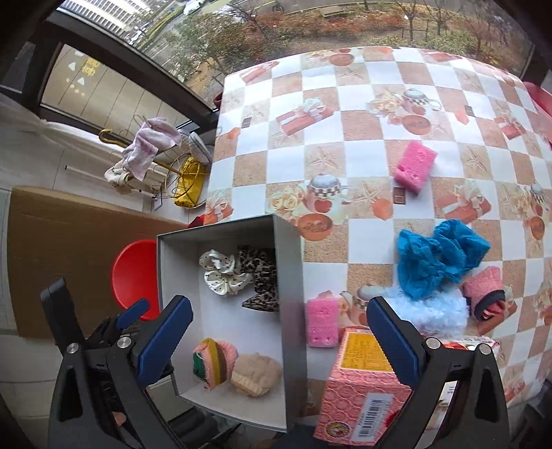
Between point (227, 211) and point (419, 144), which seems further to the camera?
point (227, 211)

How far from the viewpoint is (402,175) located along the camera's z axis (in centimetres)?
24.8

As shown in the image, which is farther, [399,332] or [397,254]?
[397,254]

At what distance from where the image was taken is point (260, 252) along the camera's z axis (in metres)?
0.300

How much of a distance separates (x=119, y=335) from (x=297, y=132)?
0.401m

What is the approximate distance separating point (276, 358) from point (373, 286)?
190mm

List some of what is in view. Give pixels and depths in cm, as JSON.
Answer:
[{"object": "white polka-dot scrunchie", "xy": [223, 275], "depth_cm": 32.9}, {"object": "leopard scrunchie", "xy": [262, 276], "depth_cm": 27.7}, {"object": "grey open box", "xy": [291, 276], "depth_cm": 25.7}, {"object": "blue scrunchie", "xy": [436, 260], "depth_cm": 20.3}, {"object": "beige mitt", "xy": [255, 374], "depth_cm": 27.6}, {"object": "pink carton", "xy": [362, 383], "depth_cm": 12.8}]

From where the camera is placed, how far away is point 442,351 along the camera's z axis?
55mm

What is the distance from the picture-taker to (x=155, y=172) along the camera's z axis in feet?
3.757

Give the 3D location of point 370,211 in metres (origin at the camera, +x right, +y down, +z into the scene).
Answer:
(0.131, -0.035, 0.282)

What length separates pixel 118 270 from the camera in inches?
22.76

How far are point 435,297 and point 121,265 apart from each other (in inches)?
33.21

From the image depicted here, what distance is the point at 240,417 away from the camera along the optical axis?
0.222 meters

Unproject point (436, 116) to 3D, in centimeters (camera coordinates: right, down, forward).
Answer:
(26.9, -20.3, 24.3)

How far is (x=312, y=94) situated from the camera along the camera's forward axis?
13.06 inches

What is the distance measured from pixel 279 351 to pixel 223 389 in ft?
0.461

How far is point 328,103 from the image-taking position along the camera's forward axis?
31.9cm

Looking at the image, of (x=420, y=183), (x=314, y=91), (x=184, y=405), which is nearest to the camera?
(x=420, y=183)
